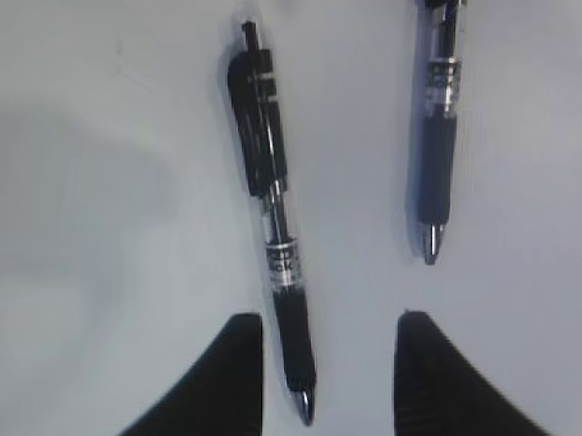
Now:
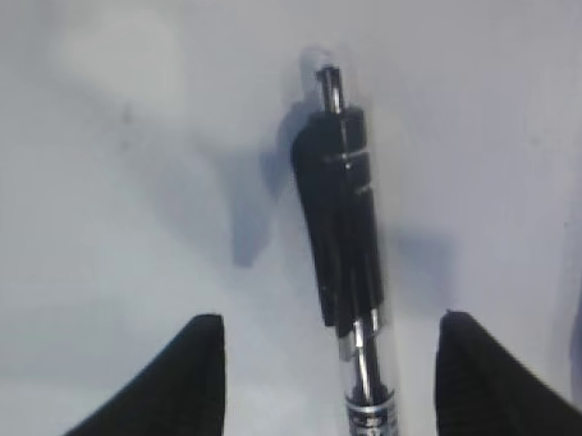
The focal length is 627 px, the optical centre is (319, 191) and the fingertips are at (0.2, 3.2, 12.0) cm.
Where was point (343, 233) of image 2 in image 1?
[260, 125]
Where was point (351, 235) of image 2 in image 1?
[265, 127]
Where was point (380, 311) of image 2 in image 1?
[285, 180]
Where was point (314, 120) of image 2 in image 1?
[240, 54]
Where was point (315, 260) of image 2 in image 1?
[242, 146]
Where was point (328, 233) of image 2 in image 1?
[251, 126]
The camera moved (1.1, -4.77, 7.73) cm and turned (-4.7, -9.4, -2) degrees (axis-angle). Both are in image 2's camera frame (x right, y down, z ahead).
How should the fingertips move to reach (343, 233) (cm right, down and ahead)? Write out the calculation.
Same point in image 1: (260, 125)
Lens distortion: small
Without the rotation = (260, 125) rotated by (4.7, 9.4, 2) degrees = (366, 72)
Parallax in y = 72 - 233 = -161 px
Pixels from centre = 72 - 191 = -119 px
Depth = (focal length · move down - pixels from centre · move ahead) / parallax = (627 · (-4.77) - (-119) · 7.73) / (-161) = (-2990.79 - (-919.87)) / (-161) = -2070.92 / (-161) = 12.9 cm
Right of the camera = (x - centre x) · depth / focal length = (343 - 319) · 12.9 / 627 = 0.5 cm
Down from the camera = (y - centre y) · depth / focal length = (233 - 191) · 12.9 / 627 = 0.9 cm
Offset = (right, down, depth) - fingertips = (0.5, 0.9, 12.9) - (0.2, 3.2, 12.0) = (0.3, -2.3, 0.9) cm
Between the fingers? no
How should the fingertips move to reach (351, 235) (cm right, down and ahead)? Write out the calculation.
Same point in image 1: (265, 127)
Lens distortion: small
Without the rotation = (265, 127) rotated by (4.7, 9.4, 2) degrees = (371, 74)
Parallax in y = 74 - 235 = -161 px
Pixels from centre = 74 - 191 = -117 px
Depth = (focal length · move down - pixels from centre · move ahead) / parallax = (627 · (-4.77) - (-117) · 7.73) / (-161) = (-2990.79 - (-904.41)) / (-161) = -2086.38 / (-161) = 13.0 cm
Right of the camera = (x - centre x) · depth / focal length = (351 - 319) · 13.0 / 627 = 0.7 cm
Down from the camera = (y - centre y) · depth / focal length = (235 - 191) · 13.0 / 627 = 0.9 cm
Offset = (right, down, depth) - fingertips = (0.7, 0.9, 13.0) - (0.2, 3.2, 12.0) = (0.5, -2.3, 1.0) cm
Between the fingers? no
